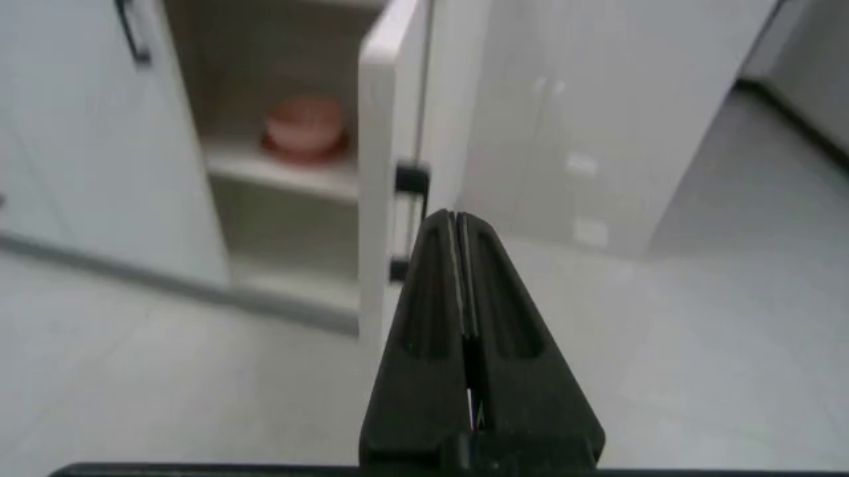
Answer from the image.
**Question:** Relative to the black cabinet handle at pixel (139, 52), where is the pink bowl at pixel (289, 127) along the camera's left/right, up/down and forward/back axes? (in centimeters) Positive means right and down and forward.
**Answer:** (18.6, 8.3, 11.8)

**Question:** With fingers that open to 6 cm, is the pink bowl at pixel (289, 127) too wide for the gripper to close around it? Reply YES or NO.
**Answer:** YES.

